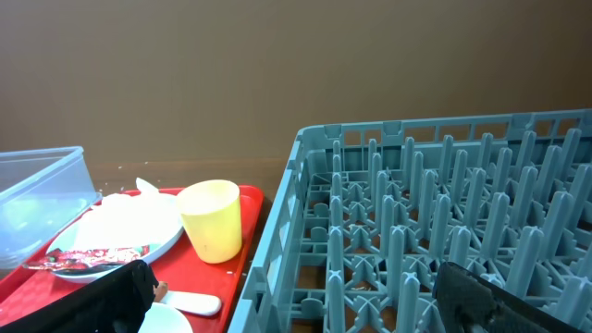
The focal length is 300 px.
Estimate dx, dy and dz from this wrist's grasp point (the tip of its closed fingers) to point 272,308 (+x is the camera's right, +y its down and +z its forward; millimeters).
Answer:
(-16, 76, 137)

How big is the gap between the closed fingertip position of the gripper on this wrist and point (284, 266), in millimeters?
191

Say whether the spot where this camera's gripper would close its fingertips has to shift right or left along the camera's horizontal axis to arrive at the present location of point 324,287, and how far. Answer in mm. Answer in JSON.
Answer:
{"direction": "right", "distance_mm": 33}

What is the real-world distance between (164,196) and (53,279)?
0.16 meters

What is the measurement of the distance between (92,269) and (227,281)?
0.16 m

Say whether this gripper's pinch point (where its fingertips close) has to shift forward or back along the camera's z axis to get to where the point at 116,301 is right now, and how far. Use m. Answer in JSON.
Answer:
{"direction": "back", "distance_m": 0.019}

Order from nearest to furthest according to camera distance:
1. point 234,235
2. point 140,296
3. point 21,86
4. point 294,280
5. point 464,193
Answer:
point 140,296
point 294,280
point 234,235
point 464,193
point 21,86

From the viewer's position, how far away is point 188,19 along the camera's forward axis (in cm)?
55.5

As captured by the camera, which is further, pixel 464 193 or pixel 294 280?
pixel 464 193

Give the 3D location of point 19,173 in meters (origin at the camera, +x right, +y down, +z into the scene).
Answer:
(-0.505, 0.014, 0.550)

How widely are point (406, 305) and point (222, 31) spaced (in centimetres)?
52.7

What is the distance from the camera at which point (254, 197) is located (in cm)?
49.1

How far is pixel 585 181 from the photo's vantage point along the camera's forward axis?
33.0 cm

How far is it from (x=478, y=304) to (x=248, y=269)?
305 mm

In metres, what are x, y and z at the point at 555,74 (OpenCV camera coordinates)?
(0.441, -0.154, 0.499)

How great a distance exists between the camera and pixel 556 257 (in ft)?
0.99

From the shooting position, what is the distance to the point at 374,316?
0.26m

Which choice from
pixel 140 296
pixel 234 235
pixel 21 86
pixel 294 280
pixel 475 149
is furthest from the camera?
pixel 21 86

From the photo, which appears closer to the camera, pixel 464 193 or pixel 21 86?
pixel 464 193

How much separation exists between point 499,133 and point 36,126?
0.98 m

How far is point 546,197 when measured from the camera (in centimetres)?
38.6

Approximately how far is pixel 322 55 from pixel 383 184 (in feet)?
0.91

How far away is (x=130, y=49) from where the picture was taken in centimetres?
59.6

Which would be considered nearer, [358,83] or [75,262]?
[75,262]

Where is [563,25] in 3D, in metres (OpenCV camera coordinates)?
(0.425, -0.220, 0.467)

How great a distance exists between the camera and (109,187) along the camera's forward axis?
600 mm

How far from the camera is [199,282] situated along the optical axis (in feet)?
1.11
